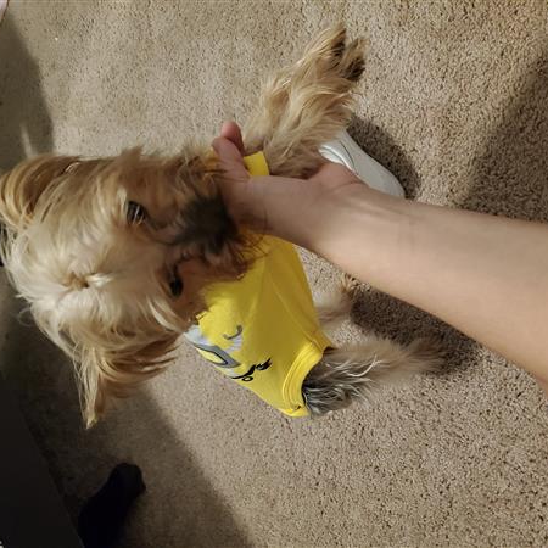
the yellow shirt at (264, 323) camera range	71.0 centimeters
